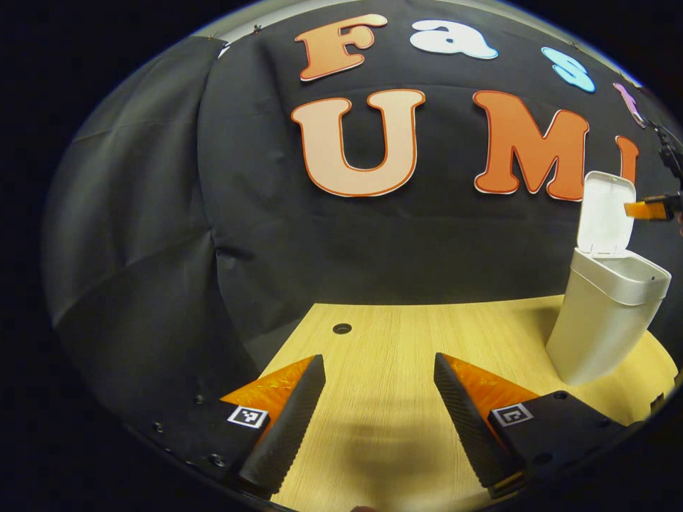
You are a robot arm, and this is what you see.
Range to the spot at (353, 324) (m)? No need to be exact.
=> 0.58 m
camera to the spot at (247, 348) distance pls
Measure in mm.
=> 583 mm
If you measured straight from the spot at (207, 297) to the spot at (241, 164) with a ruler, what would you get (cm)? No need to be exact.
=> 36 cm
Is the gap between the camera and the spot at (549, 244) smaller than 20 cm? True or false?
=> false
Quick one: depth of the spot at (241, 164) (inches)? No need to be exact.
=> 19 in
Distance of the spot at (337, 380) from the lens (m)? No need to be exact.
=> 0.39 m
